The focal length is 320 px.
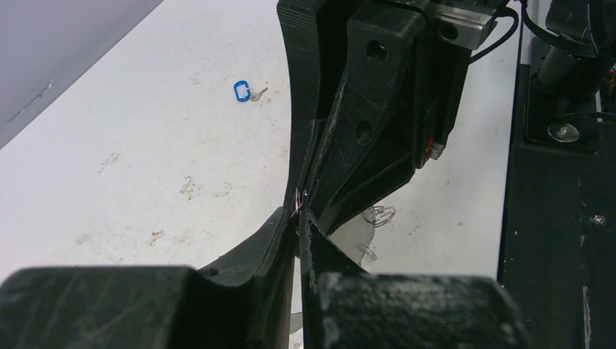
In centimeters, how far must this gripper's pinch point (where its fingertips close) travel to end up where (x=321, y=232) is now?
4.3

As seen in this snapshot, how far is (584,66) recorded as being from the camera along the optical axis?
33.4 cm

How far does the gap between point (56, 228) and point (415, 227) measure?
0.430 metres

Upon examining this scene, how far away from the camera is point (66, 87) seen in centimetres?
56.1

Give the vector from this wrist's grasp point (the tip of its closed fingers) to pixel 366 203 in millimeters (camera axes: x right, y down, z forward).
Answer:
(37, -4, 19)

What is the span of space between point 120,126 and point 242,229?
28.4cm

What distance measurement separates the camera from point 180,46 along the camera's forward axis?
1.890 feet

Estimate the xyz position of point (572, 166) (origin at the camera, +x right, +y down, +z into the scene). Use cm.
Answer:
(28.6, -1.3, 33.4)

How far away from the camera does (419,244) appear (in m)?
0.313

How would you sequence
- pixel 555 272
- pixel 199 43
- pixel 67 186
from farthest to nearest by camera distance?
pixel 199 43 → pixel 67 186 → pixel 555 272

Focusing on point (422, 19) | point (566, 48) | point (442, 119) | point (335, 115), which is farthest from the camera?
point (566, 48)

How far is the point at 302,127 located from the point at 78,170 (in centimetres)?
43.4

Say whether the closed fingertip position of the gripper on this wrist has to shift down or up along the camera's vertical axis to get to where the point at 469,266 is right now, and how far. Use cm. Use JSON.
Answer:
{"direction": "down", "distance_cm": 6.6}

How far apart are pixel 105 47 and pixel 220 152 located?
416mm

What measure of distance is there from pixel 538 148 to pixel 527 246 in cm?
12.3

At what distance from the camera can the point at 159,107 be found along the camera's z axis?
0.488 metres

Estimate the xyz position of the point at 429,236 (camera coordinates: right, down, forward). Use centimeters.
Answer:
(12.4, 5.9, 31.6)

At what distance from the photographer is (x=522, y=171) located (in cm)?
33.9

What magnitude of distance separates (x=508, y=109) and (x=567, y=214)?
14.7cm

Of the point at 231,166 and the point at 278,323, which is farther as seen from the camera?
the point at 231,166

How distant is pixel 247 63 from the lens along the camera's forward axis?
517mm

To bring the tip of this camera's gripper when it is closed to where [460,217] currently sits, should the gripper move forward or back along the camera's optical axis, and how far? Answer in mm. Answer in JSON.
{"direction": "forward", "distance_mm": 172}

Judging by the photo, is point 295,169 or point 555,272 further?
point 555,272

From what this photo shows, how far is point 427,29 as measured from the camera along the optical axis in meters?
0.101

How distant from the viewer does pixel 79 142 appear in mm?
471

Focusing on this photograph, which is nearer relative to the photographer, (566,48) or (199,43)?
(566,48)

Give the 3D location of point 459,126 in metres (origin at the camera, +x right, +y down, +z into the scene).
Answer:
(0.189, -0.063, 0.386)
